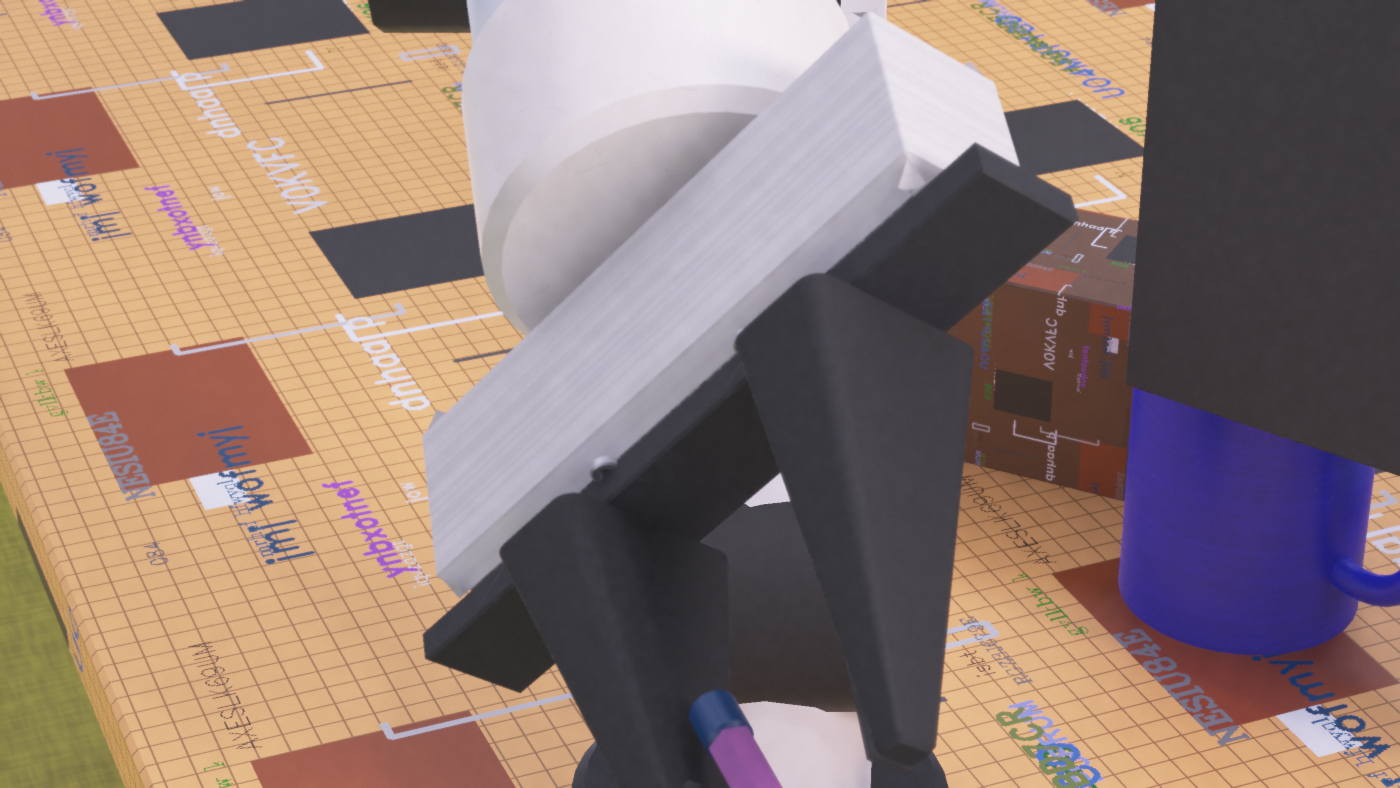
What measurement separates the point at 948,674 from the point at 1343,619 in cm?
12.9

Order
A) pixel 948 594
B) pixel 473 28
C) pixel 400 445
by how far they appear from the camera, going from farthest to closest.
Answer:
pixel 400 445 > pixel 473 28 > pixel 948 594

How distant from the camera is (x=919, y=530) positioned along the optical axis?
15.78 inches

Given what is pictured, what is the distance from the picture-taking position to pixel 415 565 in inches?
37.66

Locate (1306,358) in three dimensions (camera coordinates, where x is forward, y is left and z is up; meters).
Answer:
(0.791, -0.166, 0.010)

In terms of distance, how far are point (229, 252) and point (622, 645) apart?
0.770 m

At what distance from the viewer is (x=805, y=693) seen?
2.419ft

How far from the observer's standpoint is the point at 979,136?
42.6 centimetres

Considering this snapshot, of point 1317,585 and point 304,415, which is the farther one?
point 304,415

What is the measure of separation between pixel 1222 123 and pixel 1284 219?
0.031 metres

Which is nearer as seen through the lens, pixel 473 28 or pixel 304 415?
pixel 473 28

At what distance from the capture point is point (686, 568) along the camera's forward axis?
1.463ft

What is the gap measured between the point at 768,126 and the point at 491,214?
0.049 metres

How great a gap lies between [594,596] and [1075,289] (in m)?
0.563

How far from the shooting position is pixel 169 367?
1.080m

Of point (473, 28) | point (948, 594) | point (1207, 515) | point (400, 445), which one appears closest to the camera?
point (948, 594)

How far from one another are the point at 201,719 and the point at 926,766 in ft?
0.751

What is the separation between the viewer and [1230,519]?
887mm

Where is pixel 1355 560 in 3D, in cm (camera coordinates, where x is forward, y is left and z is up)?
(91.1, -20.6, -5.2)

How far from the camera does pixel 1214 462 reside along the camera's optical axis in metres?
0.880

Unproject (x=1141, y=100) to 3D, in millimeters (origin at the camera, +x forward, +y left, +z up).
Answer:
(1303, -199, 132)

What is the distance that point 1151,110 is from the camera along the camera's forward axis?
2.597 feet
